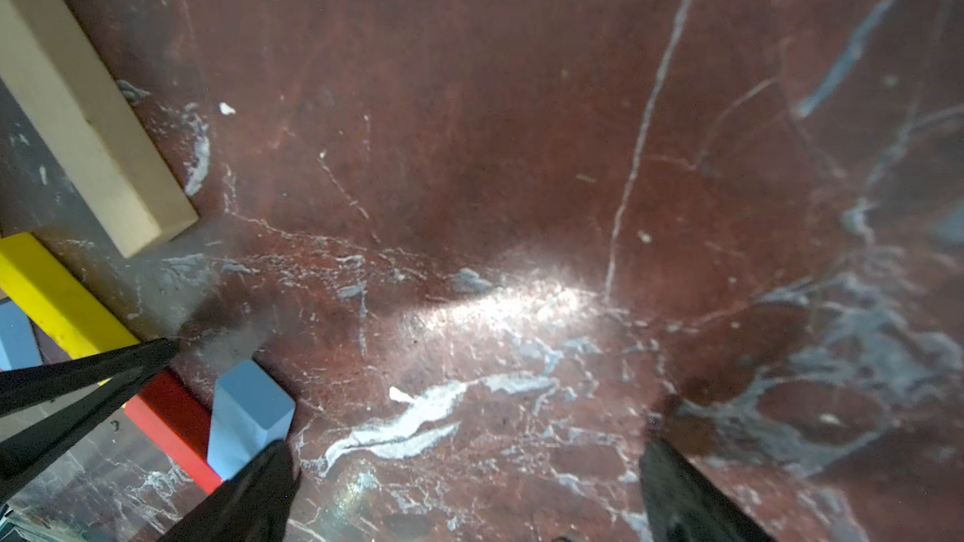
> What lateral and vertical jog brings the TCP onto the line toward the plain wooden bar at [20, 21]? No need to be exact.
0.13 m left and 0.09 m up.
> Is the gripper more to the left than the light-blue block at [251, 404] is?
no
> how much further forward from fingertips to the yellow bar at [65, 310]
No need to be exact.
Roughly 0.08 m.
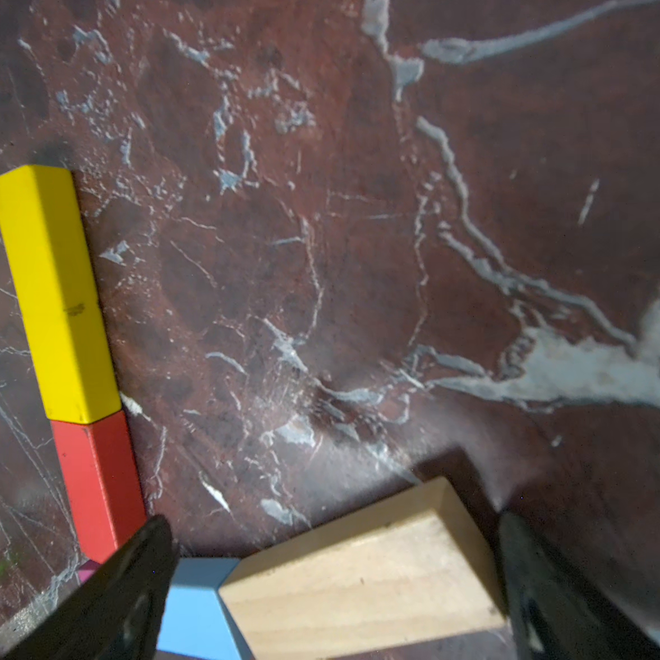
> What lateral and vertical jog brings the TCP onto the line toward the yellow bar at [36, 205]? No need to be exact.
0.11 m left and 0.06 m up.
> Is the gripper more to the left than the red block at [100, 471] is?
no
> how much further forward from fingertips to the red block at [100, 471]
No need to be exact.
Roughly 0.04 m.
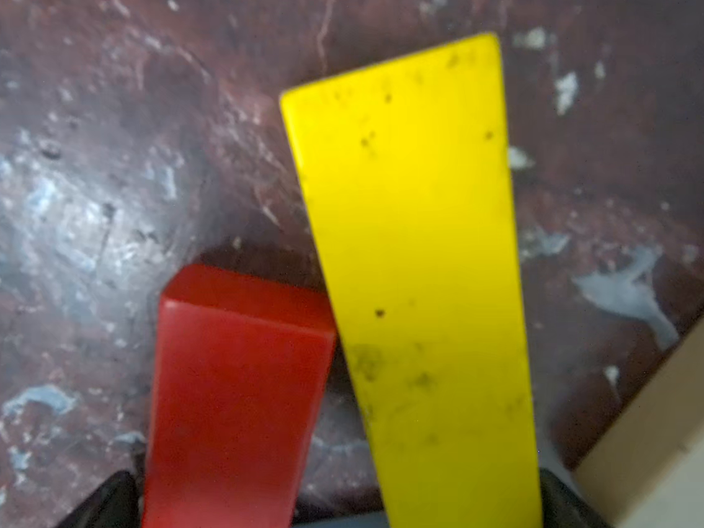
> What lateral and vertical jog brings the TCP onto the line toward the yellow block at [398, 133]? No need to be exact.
0.01 m right and 0.08 m up.
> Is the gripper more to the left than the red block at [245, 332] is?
no
